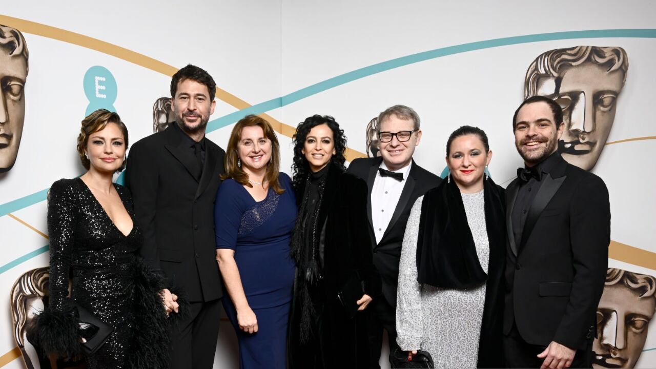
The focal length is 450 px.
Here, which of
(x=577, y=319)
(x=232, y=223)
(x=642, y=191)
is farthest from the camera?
(x=642, y=191)

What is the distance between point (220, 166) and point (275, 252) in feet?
2.07

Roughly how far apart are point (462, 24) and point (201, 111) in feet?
7.17

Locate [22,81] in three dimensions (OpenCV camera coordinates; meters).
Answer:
(-1.61, -0.54, 2.37)

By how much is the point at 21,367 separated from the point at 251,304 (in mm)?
1265

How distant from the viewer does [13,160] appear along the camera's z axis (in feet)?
7.74

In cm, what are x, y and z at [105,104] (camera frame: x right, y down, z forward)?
(-139, -50, 281)

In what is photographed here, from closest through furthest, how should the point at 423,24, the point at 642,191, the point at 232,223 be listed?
1. the point at 232,223
2. the point at 642,191
3. the point at 423,24

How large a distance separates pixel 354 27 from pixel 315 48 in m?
0.43

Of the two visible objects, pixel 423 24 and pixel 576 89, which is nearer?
pixel 576 89

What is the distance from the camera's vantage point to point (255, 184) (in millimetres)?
2658

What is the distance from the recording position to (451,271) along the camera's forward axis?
2258 millimetres

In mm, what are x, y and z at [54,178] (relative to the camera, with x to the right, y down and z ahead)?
(-1546, -36, 2549)

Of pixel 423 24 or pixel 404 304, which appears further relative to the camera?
pixel 423 24

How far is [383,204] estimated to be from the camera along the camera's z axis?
2.83 metres

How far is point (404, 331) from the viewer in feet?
7.68

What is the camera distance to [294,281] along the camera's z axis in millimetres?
2641

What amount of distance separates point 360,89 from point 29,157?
2.56m

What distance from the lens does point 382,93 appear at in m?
3.90

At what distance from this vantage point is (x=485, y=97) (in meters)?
3.45

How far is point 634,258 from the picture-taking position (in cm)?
307

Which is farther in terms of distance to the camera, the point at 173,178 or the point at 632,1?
the point at 632,1

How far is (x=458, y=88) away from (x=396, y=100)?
0.52 metres
